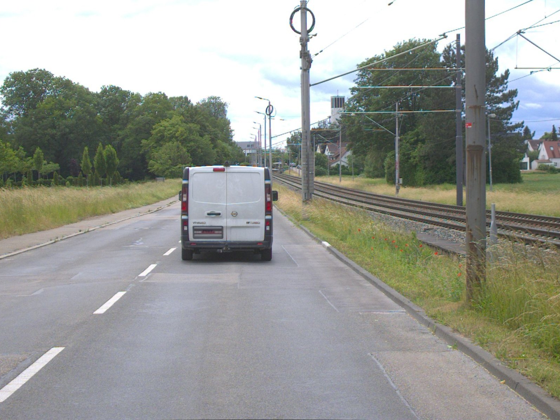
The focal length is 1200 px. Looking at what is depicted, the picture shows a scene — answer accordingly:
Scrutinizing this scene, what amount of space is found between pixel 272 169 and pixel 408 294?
7.09m

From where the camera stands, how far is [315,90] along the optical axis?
153ft

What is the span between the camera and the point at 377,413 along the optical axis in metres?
8.26

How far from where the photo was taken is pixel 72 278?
20.3 m

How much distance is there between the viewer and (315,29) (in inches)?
1840

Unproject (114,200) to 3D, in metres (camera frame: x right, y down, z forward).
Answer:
(-9.02, -0.49, 65.06)

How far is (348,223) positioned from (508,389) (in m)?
24.7

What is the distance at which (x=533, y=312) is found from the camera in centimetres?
1145

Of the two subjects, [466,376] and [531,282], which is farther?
[531,282]

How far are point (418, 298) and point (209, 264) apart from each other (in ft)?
28.3

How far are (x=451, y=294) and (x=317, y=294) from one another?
2475 mm

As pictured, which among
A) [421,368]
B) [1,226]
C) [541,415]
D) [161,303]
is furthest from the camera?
[1,226]

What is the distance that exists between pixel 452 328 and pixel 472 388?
3187 mm

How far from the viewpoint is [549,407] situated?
812 cm

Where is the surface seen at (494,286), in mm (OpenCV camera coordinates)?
(2294, 814, 12896)

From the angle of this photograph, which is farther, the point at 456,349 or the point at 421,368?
the point at 456,349

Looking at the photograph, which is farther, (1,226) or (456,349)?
(1,226)

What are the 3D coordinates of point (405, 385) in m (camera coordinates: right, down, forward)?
(0.98, 1.36, 9.40)

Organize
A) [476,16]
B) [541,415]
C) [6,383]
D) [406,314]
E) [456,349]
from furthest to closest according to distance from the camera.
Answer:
[406,314] > [476,16] > [456,349] > [6,383] > [541,415]

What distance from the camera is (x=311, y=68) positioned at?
4665 cm

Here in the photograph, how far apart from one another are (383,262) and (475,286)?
30.5ft

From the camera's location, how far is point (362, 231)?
102ft

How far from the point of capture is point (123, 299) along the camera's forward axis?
1623 cm
